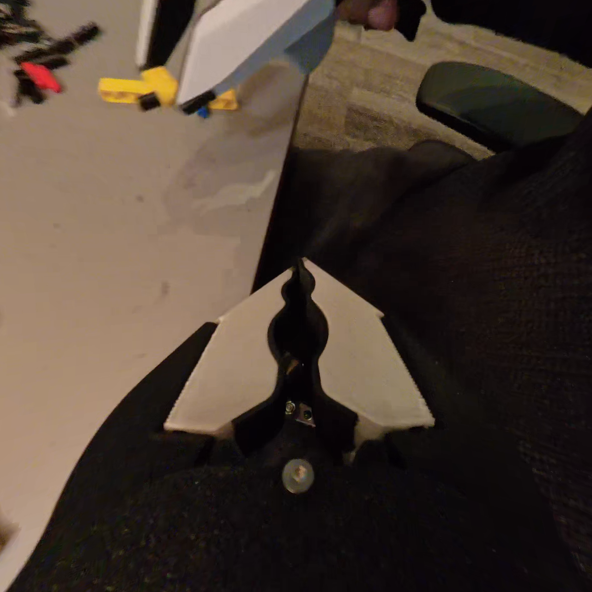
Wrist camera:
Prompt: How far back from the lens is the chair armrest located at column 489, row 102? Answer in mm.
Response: 286

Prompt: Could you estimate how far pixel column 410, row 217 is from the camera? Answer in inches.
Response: 8

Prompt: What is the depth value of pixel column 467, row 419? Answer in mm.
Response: 65

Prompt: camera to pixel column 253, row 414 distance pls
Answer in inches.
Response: 3

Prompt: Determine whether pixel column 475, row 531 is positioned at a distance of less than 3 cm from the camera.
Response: Nope

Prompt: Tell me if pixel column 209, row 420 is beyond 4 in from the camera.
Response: Nope

